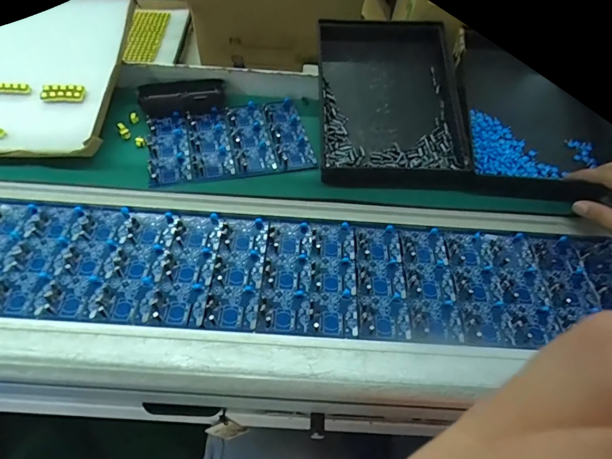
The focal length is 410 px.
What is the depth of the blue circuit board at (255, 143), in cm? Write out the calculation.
Edges: (244, 106), (260, 174)
True size ≈ 9.0 cm
Apparent size = √((260 - 244)² + (174 - 106)²) = 70 px
Depth = focal length × true size / apparent size = 410 × 9.0 / 70 = 52.7 cm
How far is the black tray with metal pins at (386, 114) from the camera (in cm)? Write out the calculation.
Edges: (395, 21), (395, 186)
True size ≈ 21.6 cm
Apparent size = 186 - 21 = 165 px
Depth = focal length × true size / apparent size = 410 × 21.6 / 165 = 53.7 cm
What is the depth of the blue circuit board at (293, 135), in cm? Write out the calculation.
Edges: (280, 101), (300, 170)
True size ≈ 9.4 cm
Apparent size = √((300 - 280)² + (170 - 101)²) = 72 px
Depth = focal length × true size / apparent size = 410 × 9.4 / 72 = 53.5 cm
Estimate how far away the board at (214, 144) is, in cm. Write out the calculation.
Edges: (205, 113), (216, 178)
True size ≈ 8.3 cm
Apparent size = √((216 - 205)² + (178 - 113)²) = 66 px
Depth = focal length × true size / apparent size = 410 × 8.3 / 66 = 51.6 cm
